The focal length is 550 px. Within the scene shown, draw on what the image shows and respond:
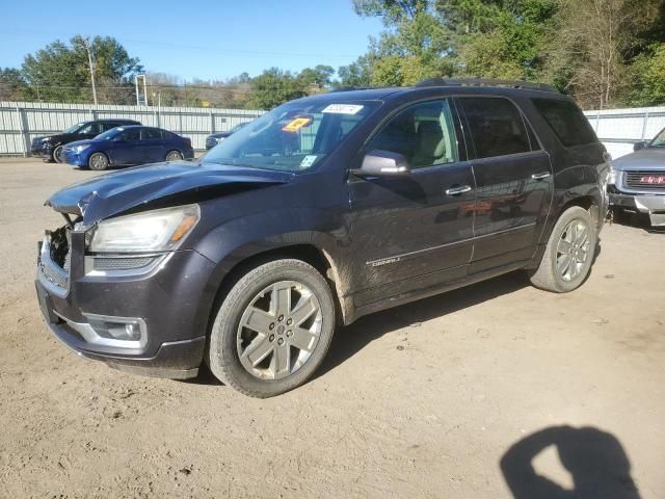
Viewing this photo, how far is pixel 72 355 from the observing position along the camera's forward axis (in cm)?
376

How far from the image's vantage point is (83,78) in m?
65.7

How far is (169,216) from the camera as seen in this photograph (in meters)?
2.85

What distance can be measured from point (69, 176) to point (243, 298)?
47.9 ft

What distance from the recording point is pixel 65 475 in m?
2.54

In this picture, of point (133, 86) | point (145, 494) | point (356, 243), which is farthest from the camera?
point (133, 86)

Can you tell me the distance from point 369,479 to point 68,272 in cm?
193

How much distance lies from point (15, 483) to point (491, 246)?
3391 mm

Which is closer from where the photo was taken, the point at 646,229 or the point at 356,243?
the point at 356,243

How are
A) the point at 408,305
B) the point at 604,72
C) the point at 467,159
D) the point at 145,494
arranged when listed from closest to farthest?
the point at 145,494, the point at 467,159, the point at 408,305, the point at 604,72

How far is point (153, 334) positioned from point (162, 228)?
1.80ft

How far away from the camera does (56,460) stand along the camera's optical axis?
8.67 feet

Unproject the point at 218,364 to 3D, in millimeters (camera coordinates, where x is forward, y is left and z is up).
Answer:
(3012, 622, -628)

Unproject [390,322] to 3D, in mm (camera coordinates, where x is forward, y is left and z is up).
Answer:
(4457, -467, -593)

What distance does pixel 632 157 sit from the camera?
8.39 m

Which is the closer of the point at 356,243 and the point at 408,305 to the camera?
the point at 356,243

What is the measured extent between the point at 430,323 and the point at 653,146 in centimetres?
659

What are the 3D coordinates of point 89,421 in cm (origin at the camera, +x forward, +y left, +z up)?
(297, 131, -93)

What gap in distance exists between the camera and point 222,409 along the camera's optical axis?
123 inches

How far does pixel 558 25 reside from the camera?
109 feet

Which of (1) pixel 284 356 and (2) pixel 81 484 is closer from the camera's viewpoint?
(2) pixel 81 484

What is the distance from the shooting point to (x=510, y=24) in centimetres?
3591

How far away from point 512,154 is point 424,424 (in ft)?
7.99
